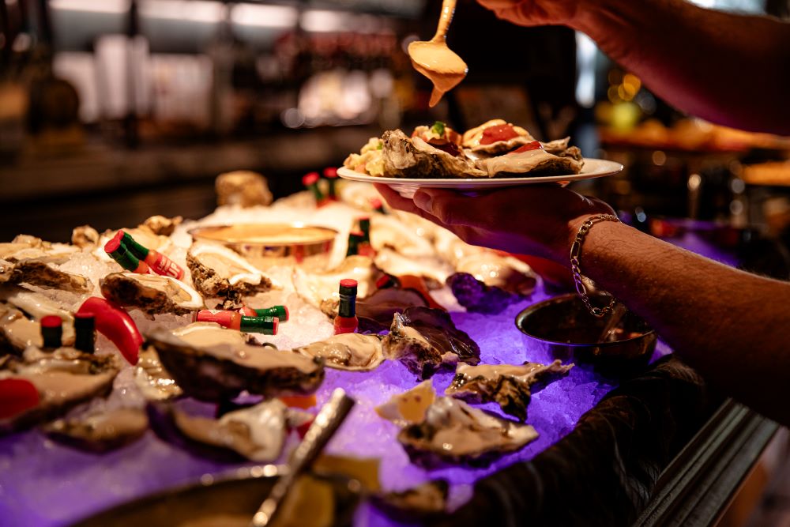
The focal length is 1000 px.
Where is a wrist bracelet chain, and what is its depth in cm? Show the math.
Location: (576, 263)
Edge pixels: (587, 218), (590, 312)
Span in the image = √((590 - 587)² + (312 - 218)²) = 94 px
Physical span ≈ 7.3 cm
Depth = focal length × physical span / span in the image = 1000 × 7.3 / 94 = 77.7 cm
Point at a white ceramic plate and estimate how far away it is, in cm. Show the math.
Location: (484, 183)
Edge pixels: (337, 174), (622, 169)
Span in the image = √((622 - 337)² + (174 - 169)²) = 285 px
Physical span ≈ 22.6 cm
Depth = focal length × physical span / span in the image = 1000 × 22.6 / 285 = 79.3 cm
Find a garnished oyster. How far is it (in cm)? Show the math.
Location: (231, 363)
Edge pixels: (148, 341), (321, 381)
Span in the image = √((321 - 148)² + (381 - 341)²) = 178 px
Physical span ≈ 11.7 cm
Depth = focal length × physical span / span in the image = 1000 × 11.7 / 178 = 65.7 cm
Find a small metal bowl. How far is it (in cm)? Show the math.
Location: (275, 243)
Edge pixels: (189, 232), (332, 248)
Span in the image = √((332 - 189)² + (248 - 232)²) = 144 px
Physical span ≈ 14.2 cm
Depth = focal length × physical span / span in the image = 1000 × 14.2 / 144 = 98.6 cm
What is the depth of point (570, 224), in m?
0.787
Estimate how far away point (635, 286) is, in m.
0.742
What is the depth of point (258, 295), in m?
0.889
